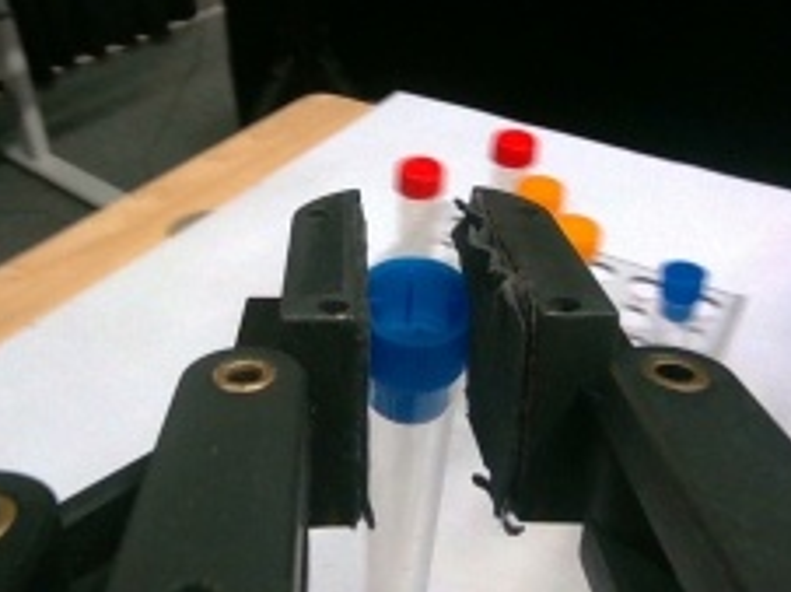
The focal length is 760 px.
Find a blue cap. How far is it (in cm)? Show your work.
Position in the image: (418, 288)
Endpoints: (418, 260), (418, 422)
Size in pixels = 422 - 260 = 162 px
True size: about 2.1 cm
Depth = focal length * true size / size in pixels = 760 * 2.1 / 162 = 9.9 cm
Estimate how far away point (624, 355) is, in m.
0.073
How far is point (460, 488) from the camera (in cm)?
34.4
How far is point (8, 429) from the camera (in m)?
0.383
